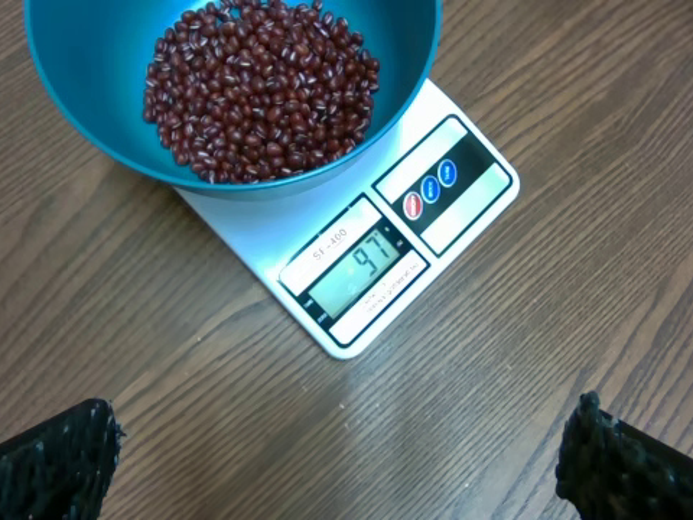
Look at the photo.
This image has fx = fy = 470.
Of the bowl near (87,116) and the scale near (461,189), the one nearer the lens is the bowl.
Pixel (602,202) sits two hundred ninety-four millimetres from the camera.
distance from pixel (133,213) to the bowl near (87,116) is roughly ninety millimetres
